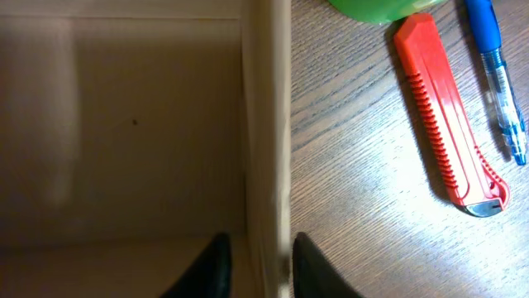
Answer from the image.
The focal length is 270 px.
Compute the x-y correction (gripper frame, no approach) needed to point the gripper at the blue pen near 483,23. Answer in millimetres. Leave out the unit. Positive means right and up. [135, 70]
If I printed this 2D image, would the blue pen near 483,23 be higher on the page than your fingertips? yes
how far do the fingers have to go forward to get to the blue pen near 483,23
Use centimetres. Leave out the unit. 11.0
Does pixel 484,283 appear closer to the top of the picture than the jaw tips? no
